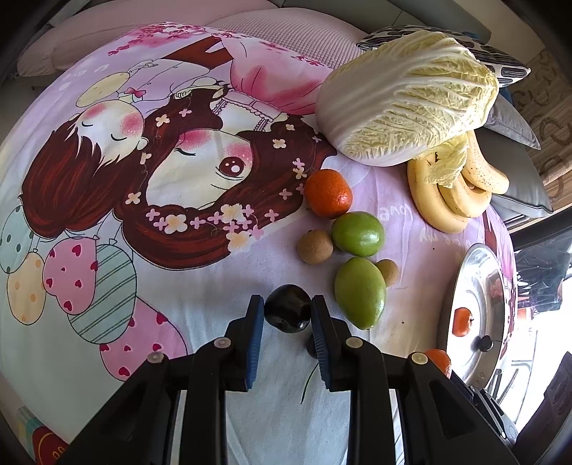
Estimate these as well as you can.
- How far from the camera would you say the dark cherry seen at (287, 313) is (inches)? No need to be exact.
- 5 inches, roughly.
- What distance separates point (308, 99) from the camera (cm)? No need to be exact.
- Close to 22 centimeters.
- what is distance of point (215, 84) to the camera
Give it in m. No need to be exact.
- 0.18 meters or so.
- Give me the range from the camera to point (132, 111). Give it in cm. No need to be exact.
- It's 14 centimeters away.
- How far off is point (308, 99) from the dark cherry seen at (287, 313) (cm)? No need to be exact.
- 24 centimeters
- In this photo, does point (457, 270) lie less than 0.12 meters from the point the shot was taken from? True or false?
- False.
